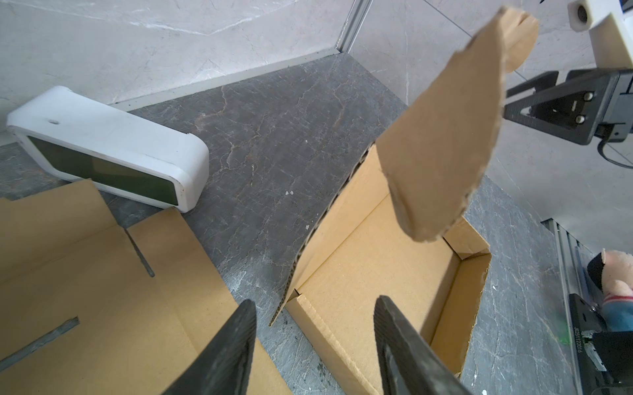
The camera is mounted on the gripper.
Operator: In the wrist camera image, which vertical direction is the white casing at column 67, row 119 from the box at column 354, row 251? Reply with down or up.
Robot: up
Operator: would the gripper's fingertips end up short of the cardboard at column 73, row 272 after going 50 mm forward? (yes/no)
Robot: yes
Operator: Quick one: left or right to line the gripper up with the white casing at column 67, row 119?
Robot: left
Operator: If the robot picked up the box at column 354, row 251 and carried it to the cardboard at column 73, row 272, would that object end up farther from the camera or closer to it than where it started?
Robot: closer
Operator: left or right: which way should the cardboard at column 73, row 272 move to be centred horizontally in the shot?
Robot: right
